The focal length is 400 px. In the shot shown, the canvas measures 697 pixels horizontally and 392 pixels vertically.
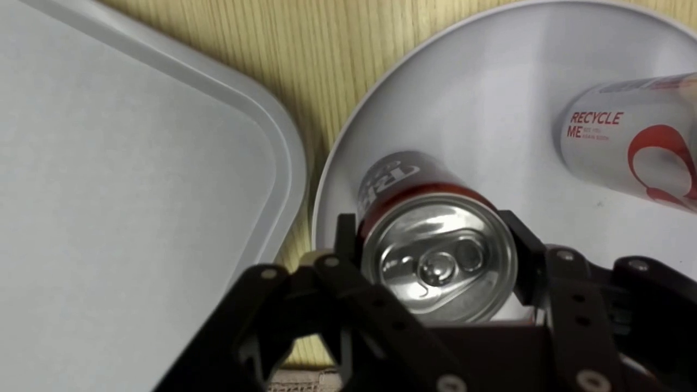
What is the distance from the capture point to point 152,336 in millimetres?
261

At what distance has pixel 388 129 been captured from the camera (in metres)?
0.226

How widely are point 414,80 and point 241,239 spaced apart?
14.0 cm

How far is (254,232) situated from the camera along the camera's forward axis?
0.243 meters

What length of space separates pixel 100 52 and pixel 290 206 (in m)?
0.136

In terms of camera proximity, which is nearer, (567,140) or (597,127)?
(597,127)

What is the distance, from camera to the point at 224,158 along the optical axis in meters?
0.234

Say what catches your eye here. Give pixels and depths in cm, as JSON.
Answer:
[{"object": "round pale grey plate", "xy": [490, 109], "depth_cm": 22.6}]

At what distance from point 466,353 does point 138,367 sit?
0.261m

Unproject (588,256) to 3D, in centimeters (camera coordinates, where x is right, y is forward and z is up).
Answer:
(14.6, 24.6, -4.0)

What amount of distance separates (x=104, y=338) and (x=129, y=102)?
15.6 cm

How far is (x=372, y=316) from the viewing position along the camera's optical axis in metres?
0.087

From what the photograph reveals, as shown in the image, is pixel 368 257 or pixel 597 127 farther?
pixel 597 127

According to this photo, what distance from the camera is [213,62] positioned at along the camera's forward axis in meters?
0.208

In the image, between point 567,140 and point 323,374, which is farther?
point 323,374

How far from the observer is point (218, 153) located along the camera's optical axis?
0.234 m

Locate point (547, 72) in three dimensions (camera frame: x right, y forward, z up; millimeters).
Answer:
(109, 221, 66)

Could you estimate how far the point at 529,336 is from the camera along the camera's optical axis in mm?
89
